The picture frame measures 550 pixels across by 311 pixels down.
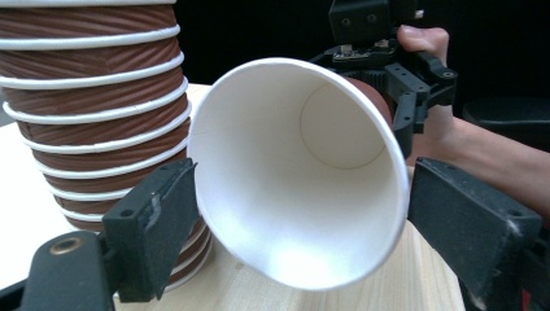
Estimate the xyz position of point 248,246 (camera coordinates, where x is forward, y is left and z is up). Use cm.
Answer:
(12.7, 1.2, -4.1)

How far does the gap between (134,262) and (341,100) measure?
0.369ft

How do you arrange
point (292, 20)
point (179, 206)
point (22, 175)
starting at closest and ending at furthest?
point (179, 206) → point (22, 175) → point (292, 20)

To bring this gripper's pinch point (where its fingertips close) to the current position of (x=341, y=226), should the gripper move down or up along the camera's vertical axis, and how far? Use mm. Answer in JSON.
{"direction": "down", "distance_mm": 25}

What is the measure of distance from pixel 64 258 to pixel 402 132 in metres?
0.14

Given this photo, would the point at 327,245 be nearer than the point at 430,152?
Yes

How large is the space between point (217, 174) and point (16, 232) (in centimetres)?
23.0

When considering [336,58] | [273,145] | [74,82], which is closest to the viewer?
[74,82]

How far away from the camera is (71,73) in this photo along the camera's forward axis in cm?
11.5

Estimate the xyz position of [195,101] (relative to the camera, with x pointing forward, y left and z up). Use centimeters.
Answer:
(51.6, 14.7, 9.9)

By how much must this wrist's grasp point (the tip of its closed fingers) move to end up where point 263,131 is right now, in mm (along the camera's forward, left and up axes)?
(26, 15, 19)

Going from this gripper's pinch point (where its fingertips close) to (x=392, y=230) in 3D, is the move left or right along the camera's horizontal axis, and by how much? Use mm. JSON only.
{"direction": "right", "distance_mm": 25}

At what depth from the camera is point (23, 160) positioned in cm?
34.1

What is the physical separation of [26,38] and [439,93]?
205 mm

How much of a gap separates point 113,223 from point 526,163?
0.32 m

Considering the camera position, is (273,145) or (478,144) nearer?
(273,145)

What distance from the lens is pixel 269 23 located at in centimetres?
65.9

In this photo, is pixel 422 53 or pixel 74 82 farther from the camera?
pixel 422 53

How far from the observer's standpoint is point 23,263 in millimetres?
212

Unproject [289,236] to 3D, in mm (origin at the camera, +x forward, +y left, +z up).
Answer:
(134, -7, -38)

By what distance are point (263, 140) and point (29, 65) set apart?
102 millimetres

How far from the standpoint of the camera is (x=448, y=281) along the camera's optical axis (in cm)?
19.9

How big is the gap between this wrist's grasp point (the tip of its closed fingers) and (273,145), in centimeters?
3.6

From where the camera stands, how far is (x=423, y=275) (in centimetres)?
20.1

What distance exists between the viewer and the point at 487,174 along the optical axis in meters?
0.25

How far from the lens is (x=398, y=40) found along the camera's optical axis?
0.20 m

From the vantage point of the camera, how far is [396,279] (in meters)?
0.20
